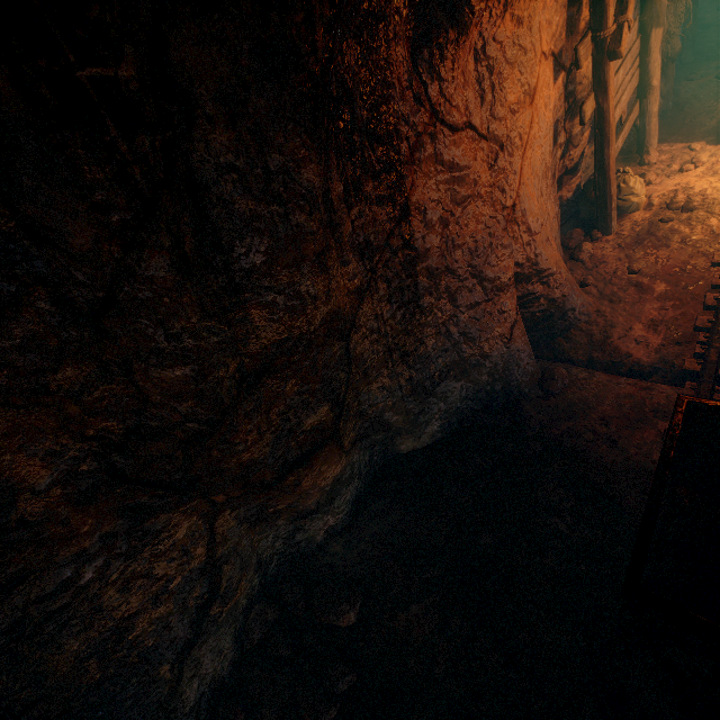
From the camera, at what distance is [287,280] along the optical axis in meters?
2.29

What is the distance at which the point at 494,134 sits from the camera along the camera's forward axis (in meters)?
3.87

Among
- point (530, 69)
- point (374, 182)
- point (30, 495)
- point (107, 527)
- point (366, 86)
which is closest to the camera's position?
point (30, 495)

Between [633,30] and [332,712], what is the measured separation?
9.56m

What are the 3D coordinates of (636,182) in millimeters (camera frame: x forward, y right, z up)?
(6137, 4708, 3020)

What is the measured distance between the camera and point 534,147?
4.59 meters

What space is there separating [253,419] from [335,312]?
100cm

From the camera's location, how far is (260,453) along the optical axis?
2.52 metres

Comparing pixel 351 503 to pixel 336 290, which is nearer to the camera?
pixel 336 290

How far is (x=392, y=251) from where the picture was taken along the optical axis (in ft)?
10.9

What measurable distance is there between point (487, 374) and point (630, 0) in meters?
4.83

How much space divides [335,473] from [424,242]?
95.8 inches

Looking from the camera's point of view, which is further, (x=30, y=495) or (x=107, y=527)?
(x=107, y=527)

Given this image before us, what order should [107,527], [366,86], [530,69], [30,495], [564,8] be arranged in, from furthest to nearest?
1. [564,8]
2. [530,69]
3. [366,86]
4. [107,527]
5. [30,495]

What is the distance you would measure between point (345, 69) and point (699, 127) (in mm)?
8601

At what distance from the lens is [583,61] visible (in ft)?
14.8

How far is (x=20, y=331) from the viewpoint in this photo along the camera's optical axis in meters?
1.50

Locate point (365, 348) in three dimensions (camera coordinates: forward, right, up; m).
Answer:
(3.39, 0.05, 0.11)

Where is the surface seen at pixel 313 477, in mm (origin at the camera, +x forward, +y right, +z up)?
(3303, -428, -1079)

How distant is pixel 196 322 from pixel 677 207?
302 inches

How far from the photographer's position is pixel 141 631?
242 centimetres

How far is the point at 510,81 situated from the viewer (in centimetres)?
380

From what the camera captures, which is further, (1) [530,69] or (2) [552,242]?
(2) [552,242]
